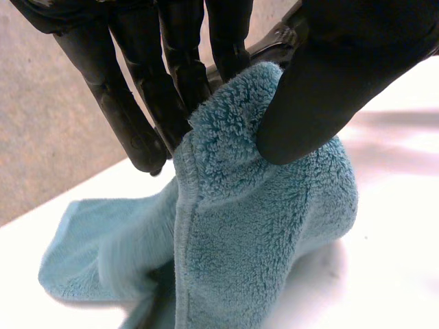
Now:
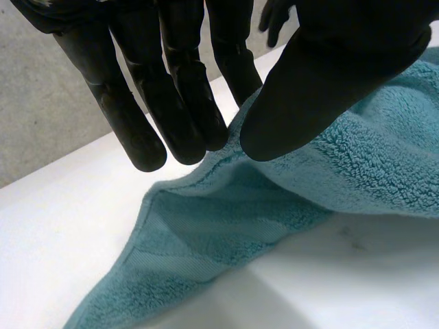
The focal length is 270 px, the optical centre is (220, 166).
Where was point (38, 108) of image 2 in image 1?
[56, 142]
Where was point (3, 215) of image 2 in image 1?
[26, 243]
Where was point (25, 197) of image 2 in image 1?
[45, 224]
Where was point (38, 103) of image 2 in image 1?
[56, 137]
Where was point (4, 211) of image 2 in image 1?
[26, 239]
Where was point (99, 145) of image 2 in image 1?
[110, 174]
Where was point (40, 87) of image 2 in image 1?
[58, 123]
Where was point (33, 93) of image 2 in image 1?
[52, 129]
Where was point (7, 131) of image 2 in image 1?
[28, 164]
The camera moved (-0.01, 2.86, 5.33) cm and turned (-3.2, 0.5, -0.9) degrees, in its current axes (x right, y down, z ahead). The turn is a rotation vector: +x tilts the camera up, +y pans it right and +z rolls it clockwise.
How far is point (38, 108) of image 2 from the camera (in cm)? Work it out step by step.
Same point in image 1: (56, 142)
Lens distortion: small
With the camera's turn undone = (56, 142) rotated by (3.2, -0.5, 0.9) degrees = (52, 124)
Disparity in y = 124 − 108 = 16 px
Pixels from centre = 124 − 166 = -42 px
Depth = (focal length × move down − pixels from centre × move ahead) / disparity = (270 × 2.86 − (-42) × 5.33) / 16 = (772.2 − (-223.86)) / 16 = 996.06 / 16 = 62.3 cm
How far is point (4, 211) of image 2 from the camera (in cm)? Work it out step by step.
Same point in image 1: (26, 239)
Lens distortion: small
With the camera's turn undone = (26, 239) rotated by (3.2, -0.5, 0.9) degrees = (24, 220)
Disparity in x = 24 − 4 = 20 px
Pixels from centre = 24 − 220 = -196 px
Depth = (focal length × move right − pixels from centre × move ahead) / disparity = (270 × (-0.01) − (-196) × 5.33) / 20 = (-2.7 − (-1044.68)) / 20 = 1041.98 / 20 = 52.1 cm
